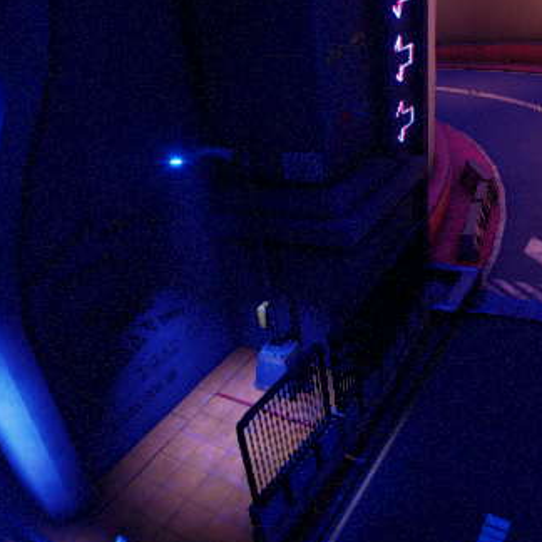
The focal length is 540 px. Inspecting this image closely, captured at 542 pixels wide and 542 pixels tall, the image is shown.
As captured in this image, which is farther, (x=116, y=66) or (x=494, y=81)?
(x=494, y=81)

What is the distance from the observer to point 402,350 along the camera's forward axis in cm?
1280

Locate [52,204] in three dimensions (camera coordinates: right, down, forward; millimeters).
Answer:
(-3882, -1152, 9104)

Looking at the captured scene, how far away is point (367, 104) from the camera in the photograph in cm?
1228

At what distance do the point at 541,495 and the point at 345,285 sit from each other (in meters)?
5.16

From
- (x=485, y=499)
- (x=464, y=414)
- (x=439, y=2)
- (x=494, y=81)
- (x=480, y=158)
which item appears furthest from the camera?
(x=439, y=2)

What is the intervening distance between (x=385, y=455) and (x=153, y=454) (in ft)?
16.0

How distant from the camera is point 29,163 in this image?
28.3 feet

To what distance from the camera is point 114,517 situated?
992cm

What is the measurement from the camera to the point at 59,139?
908 cm

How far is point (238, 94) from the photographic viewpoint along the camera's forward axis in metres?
11.5

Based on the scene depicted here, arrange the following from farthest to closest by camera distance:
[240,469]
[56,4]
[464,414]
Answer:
1. [464,414]
2. [240,469]
3. [56,4]

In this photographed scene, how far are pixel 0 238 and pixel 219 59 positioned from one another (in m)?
5.96

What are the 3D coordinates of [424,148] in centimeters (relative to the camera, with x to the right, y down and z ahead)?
(391, -320, 1492)

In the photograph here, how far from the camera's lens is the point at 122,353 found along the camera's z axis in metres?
11.0

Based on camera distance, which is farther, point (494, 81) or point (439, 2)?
point (439, 2)

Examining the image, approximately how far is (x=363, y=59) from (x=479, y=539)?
9.40 metres

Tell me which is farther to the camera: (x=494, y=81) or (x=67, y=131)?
(x=494, y=81)

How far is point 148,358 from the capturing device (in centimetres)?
1162

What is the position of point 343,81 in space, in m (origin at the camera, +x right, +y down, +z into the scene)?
(1.37, -3.77, 11.22)

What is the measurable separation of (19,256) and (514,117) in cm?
2828

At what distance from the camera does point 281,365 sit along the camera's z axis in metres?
12.2

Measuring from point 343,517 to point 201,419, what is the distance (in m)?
3.97
